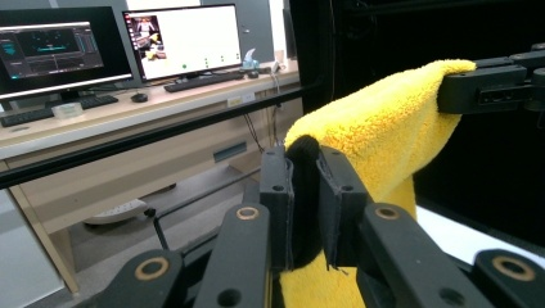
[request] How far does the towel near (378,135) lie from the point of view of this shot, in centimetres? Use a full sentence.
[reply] The range from the camera to the towel near (378,135) is 12.5 centimetres.
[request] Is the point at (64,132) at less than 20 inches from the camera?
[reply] No
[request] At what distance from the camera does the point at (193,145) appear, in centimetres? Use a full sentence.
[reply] Relative to the camera, the point at (193,145) sits at a depth of 140.9 centimetres.
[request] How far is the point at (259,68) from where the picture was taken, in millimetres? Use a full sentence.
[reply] The range from the camera to the point at (259,68) is 1744 millimetres.
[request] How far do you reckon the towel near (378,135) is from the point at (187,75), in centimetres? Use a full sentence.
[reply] The Euclidean distance from the towel near (378,135) to the point at (187,75) measures 162.5 centimetres.
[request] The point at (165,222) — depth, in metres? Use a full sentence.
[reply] The depth of the point at (165,222) is 1.634 metres.
